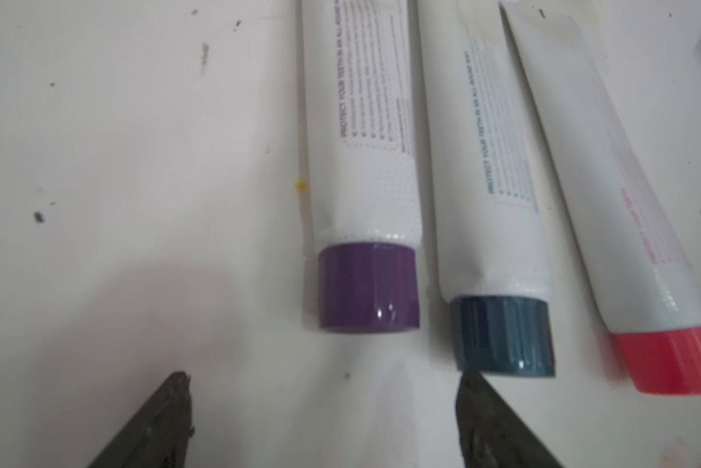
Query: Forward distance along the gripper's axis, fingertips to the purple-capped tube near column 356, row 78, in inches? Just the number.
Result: 2.4
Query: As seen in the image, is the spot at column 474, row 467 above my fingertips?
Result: no
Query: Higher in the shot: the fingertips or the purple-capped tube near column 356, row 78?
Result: the purple-capped tube near column 356, row 78
